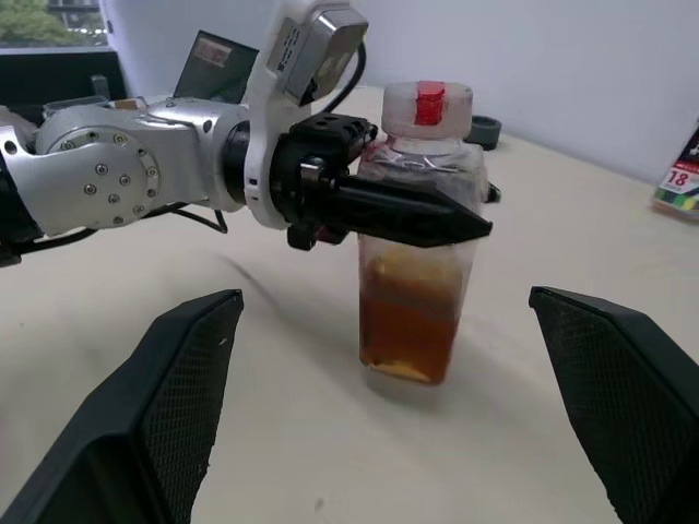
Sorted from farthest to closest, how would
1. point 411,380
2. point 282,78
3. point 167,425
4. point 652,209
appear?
point 652,209, point 411,380, point 282,78, point 167,425

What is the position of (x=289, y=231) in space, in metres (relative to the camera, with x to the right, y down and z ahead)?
(-0.030, -0.019, 0.243)

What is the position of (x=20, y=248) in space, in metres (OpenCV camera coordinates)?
(-0.177, -0.010, 0.234)

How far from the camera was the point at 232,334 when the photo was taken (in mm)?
95

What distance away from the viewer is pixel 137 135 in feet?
0.725

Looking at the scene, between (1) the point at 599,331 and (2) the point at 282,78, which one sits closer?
(1) the point at 599,331

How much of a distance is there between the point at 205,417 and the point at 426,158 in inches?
6.16

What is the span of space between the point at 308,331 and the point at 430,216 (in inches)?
6.50

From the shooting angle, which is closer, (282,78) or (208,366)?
(208,366)

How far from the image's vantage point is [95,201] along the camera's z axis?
8.70 inches

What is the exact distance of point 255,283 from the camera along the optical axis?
0.366 metres

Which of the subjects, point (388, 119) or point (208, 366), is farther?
point (388, 119)

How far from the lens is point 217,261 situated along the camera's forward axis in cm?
39.1

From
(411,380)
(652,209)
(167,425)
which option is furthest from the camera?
(652,209)

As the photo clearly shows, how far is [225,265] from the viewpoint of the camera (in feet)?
1.264

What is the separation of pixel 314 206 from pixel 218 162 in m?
0.065

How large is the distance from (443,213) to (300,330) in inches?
6.77

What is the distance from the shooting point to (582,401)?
0.082m

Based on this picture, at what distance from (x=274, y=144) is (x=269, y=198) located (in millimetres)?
27

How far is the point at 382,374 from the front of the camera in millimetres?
292

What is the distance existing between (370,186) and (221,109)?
105 mm

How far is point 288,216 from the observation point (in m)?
0.227

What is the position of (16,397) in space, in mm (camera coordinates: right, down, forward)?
(-200, 81, 261)
